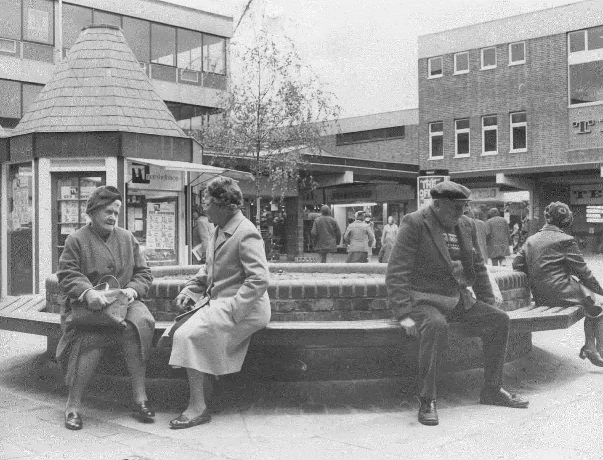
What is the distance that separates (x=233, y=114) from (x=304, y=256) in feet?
31.7

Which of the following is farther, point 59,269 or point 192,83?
point 192,83

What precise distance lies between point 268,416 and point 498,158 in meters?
29.7

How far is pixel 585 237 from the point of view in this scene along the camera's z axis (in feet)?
106

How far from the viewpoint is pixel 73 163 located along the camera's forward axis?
12438 mm

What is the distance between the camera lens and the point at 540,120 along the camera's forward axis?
31219 mm

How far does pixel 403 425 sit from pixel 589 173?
28.6 metres

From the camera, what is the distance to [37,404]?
18.4 feet

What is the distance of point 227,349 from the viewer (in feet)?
15.9

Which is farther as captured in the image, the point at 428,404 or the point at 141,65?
the point at 141,65

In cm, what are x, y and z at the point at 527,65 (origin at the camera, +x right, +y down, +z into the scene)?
(994, -723, 3158)

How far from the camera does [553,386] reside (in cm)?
594

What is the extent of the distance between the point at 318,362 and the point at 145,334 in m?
1.33

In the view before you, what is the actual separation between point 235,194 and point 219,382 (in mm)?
1503

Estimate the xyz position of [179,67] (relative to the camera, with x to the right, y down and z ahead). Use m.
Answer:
(-5.67, -7.57, 33.53)

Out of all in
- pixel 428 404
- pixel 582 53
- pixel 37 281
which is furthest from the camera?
pixel 582 53

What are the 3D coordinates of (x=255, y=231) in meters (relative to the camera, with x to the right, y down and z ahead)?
(-0.32, 0.01, 5.04)

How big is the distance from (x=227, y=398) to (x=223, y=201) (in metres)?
1.52

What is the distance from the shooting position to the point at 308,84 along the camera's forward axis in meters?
21.7

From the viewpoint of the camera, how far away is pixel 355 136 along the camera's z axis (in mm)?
43875

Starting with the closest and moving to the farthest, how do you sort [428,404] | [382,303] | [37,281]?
[428,404]
[382,303]
[37,281]

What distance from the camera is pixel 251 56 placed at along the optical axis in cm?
2203
